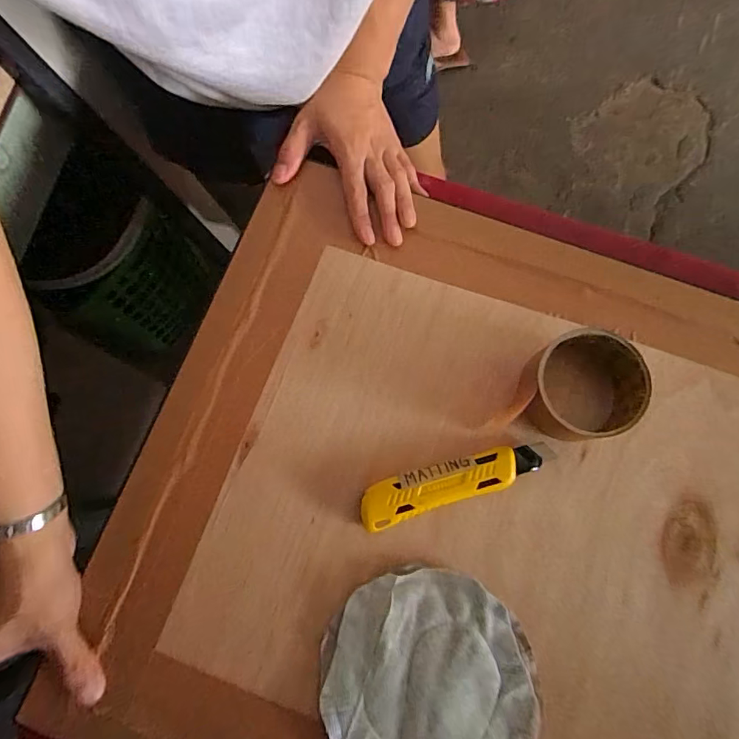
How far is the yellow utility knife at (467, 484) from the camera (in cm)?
38.6
